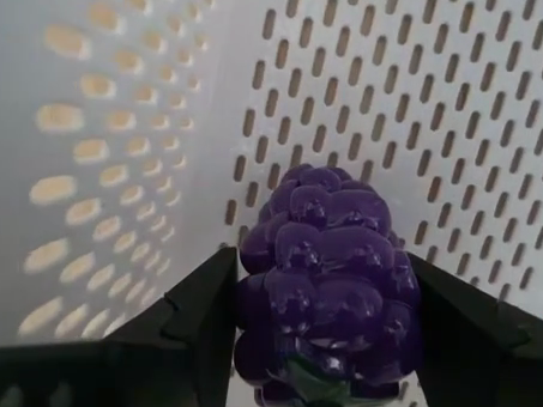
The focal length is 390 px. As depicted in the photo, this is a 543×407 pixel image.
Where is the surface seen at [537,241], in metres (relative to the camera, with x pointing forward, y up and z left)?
(0.121, -0.012, -0.087)

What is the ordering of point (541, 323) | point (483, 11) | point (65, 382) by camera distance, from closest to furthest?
point (65, 382), point (541, 323), point (483, 11)

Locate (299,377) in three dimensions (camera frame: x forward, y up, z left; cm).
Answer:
(7.5, -3.4, -0.5)

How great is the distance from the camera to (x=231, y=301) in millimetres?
83

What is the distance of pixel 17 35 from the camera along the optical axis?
12.3cm

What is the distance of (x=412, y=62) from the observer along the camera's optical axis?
0.371 ft

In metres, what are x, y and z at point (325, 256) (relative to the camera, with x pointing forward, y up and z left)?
(0.081, -0.011, -0.011)

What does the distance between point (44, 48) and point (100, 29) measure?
0.019 m

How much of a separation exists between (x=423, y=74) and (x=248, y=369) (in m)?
0.094

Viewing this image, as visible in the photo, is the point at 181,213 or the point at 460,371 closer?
the point at 460,371

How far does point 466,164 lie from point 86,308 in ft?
0.450

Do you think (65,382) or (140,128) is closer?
(65,382)

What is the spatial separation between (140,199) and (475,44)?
11.4 cm

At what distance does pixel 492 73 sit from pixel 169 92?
0.098 m

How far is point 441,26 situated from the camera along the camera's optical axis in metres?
0.111

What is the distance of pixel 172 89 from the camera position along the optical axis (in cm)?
12.2

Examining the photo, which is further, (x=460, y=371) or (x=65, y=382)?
(x=460, y=371)

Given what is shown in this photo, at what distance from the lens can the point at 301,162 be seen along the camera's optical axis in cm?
12.1

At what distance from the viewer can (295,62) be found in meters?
0.115

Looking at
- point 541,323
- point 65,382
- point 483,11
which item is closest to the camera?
point 65,382

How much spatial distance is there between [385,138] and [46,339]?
0.452 ft

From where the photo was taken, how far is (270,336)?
79 mm

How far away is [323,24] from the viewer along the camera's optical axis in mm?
112
